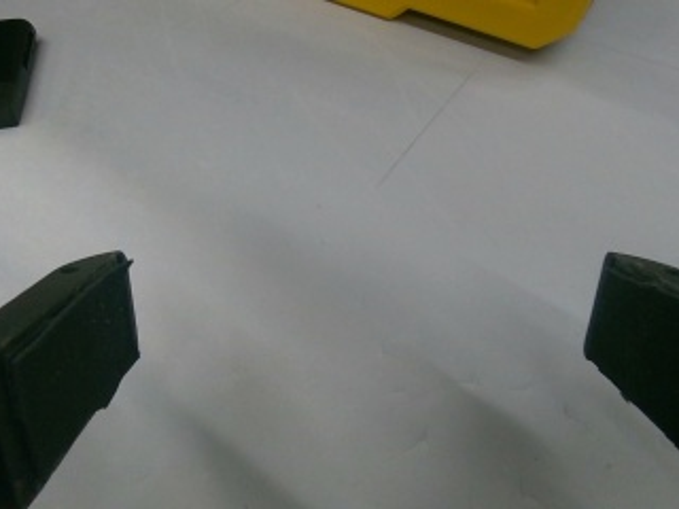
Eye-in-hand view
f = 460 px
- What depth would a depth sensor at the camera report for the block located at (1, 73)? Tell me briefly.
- The estimated depth of the block located at (1, 73) from the camera is 168 millimetres.
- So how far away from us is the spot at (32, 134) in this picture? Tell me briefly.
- The spot at (32, 134) lies at roughly 163 millimetres from the camera.
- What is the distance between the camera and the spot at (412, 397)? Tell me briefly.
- Measured from the camera, the spot at (412, 397) is 114 millimetres away.
